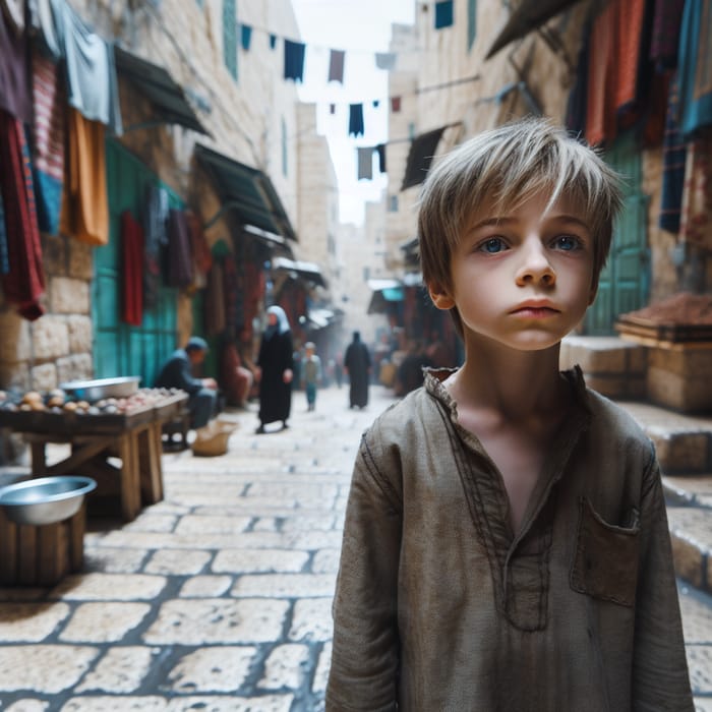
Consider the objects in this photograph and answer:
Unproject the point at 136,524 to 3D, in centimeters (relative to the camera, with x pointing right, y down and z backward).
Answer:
(-152, 116, -361)

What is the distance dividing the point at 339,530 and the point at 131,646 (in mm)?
1574

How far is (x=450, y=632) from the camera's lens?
35.0 inches

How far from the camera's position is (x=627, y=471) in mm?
935

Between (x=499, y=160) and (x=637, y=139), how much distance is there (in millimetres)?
5523

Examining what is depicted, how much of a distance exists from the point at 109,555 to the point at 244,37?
1044cm

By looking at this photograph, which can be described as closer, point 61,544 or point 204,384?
point 61,544

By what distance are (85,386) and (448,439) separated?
3.62m

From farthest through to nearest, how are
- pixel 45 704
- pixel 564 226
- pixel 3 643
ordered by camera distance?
1. pixel 3 643
2. pixel 45 704
3. pixel 564 226

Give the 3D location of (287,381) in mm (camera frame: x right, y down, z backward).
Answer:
(-1031, 389, -7840)

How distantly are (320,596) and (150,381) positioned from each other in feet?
18.6

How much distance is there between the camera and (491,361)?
94 centimetres

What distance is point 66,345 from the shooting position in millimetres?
5098

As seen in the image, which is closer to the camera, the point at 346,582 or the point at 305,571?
the point at 346,582

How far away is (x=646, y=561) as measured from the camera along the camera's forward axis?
0.96 metres

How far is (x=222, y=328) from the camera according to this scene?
9867 mm

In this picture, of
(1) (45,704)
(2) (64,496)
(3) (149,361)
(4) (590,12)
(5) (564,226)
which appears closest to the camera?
(5) (564,226)

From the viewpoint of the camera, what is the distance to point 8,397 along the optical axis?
390 centimetres

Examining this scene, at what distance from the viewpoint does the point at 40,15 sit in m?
3.88

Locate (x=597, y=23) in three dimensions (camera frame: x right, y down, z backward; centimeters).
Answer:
(255, -350, -551)

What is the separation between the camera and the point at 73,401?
3711 millimetres

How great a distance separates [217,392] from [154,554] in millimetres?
5549

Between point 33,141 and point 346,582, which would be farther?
point 33,141
